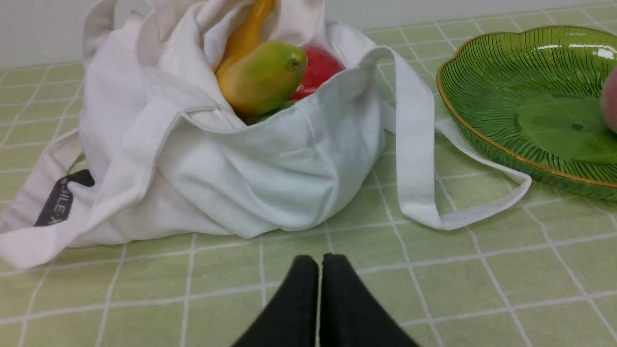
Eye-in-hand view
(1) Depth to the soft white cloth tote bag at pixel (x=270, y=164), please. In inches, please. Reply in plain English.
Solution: Approximately 10.3in.
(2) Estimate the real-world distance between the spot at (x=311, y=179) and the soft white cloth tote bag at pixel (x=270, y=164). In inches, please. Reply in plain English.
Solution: Estimated: 1.0in.
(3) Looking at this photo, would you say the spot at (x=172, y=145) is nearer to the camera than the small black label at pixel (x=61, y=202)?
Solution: yes
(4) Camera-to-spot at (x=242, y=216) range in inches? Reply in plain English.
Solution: 11.6in from the camera.
